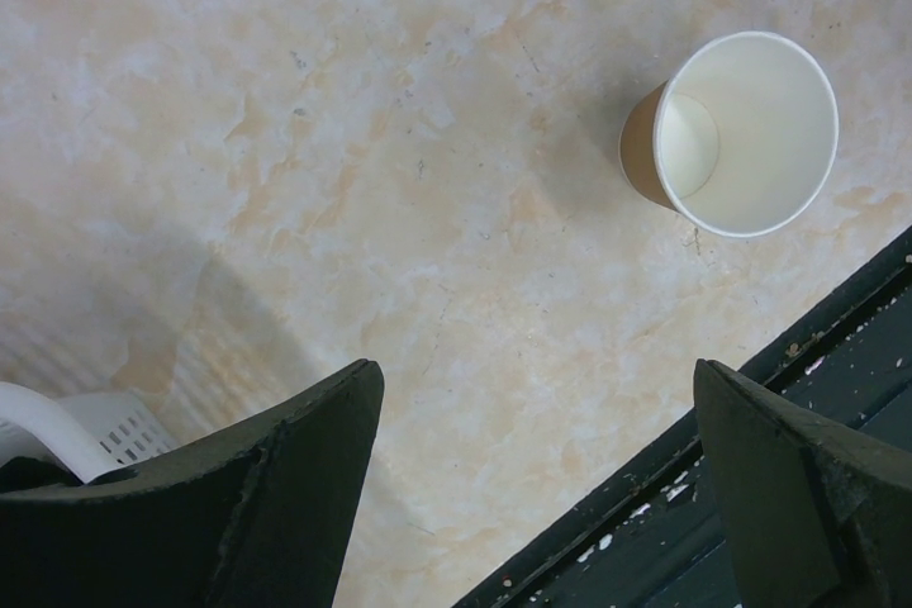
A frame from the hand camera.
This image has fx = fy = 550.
<question>How far do the fingertips need to slide left or right to match up with the white basket near (41,424)? [centimetres] A rough figure will do.</question>
<answer>left by 19</answer>
